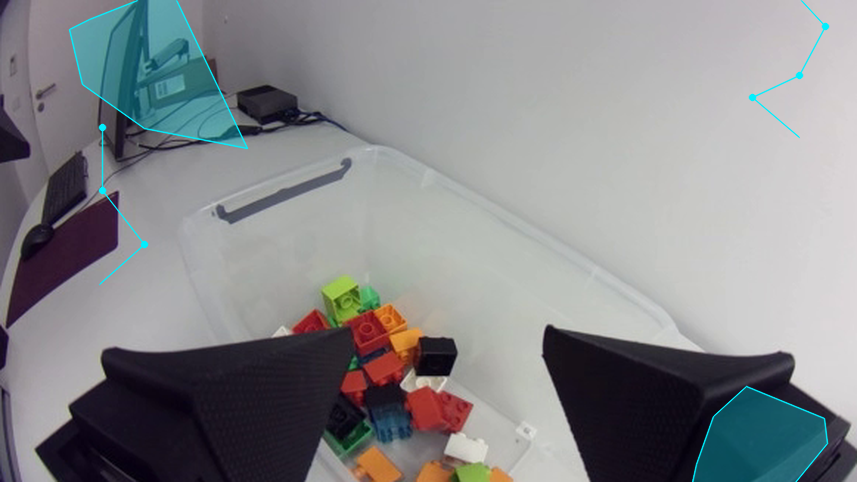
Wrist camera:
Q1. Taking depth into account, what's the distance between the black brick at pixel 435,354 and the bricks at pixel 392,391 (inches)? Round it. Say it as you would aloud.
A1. Two inches.

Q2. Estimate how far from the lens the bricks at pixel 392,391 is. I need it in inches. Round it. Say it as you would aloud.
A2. Ten inches.

